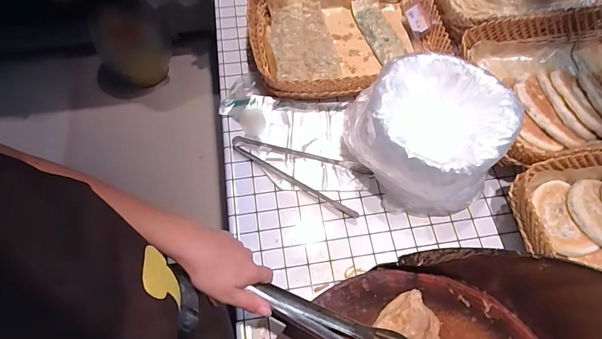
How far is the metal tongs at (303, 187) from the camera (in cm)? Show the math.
Edge pixels: (233, 150), (357, 212)
True span ≈ 27.4 cm
Apparent span = √((357 - 233)² + (212 - 150)²) = 139 px
Focal length ≈ 360 px
Depth = focal length × true span / apparent span = 360 × 27.4 / 139 = 71.0 cm
